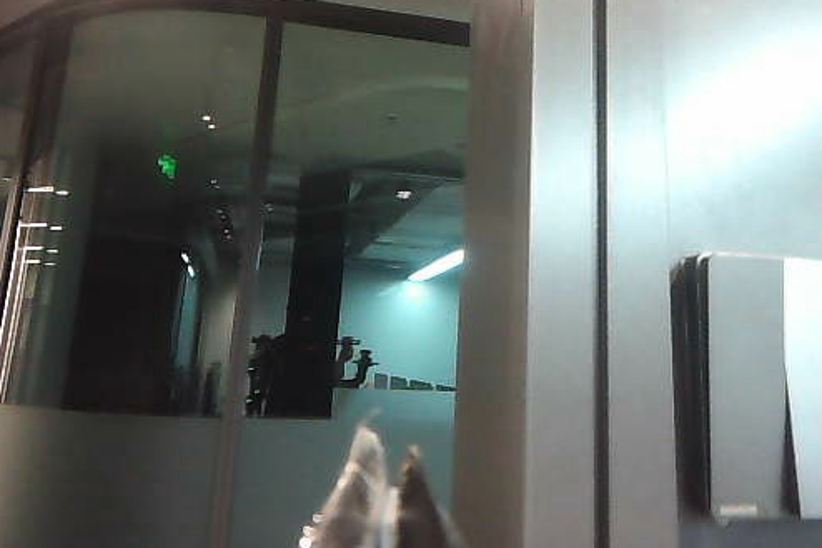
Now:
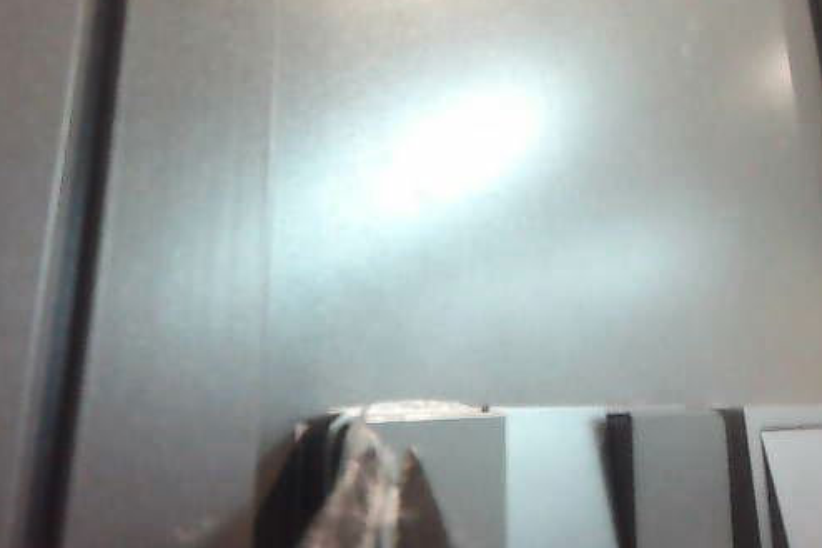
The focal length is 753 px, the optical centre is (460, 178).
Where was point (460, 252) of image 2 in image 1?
[743, 194]
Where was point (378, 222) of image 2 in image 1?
[698, 180]
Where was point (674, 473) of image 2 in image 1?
out of view
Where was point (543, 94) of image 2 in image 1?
[795, 100]
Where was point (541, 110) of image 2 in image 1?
[794, 110]
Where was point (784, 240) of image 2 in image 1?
out of view
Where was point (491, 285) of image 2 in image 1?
[763, 212]
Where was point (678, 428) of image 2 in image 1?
out of view
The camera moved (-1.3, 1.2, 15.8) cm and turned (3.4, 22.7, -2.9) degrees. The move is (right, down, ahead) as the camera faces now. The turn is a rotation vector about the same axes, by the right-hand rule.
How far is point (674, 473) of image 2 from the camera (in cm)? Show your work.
In image 1: out of view, so can't triangulate
Estimated depth ≈ 15.1 cm
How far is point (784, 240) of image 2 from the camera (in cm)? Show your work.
In image 1: out of view, so can't triangulate
Estimated depth ≈ 23.1 cm
